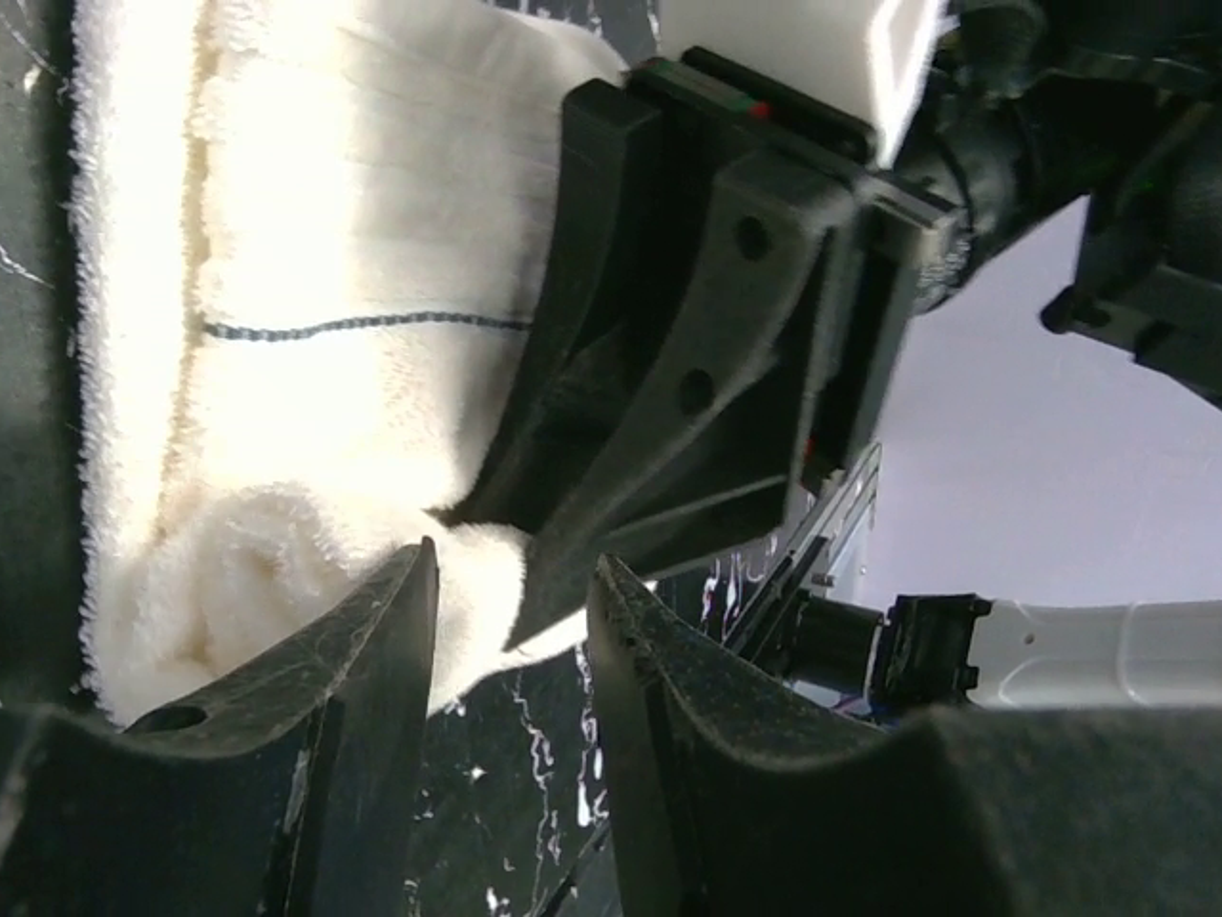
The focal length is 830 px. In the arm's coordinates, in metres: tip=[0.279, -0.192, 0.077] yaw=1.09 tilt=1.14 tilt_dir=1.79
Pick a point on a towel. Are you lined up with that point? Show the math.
Towel: pixel (321, 134)
Where the gripper would land if lowered vertically: (380, 541)
Gap right in the image ≈ 0.008 m (as if seen from straight overhead; perspective puts the point's pixel left of the landing spot)
Gap up in the image ≈ 0.078 m
Image right, in the arm's axes = (cos(yaw), sin(yaw)) = (cos(1.09), sin(1.09)) = (0.462, 0.887)
Image up, in the arm's axes = (-sin(yaw), cos(yaw)) = (-0.887, 0.462)
Move = gap right × image right + gap up × image up = 0.008 × (0.462, 0.887) + 0.078 × (-0.887, 0.462) = (-0.065, 0.043) m
Target = tip + move = (0.279, -0.192) + (-0.065, 0.043) = (0.214, -0.149) m
Length of the move = √((-0.065)² + 0.043²) = 0.078 m
Lined up (within 0.02 m)? 0.078 ≥ 0.02, so no
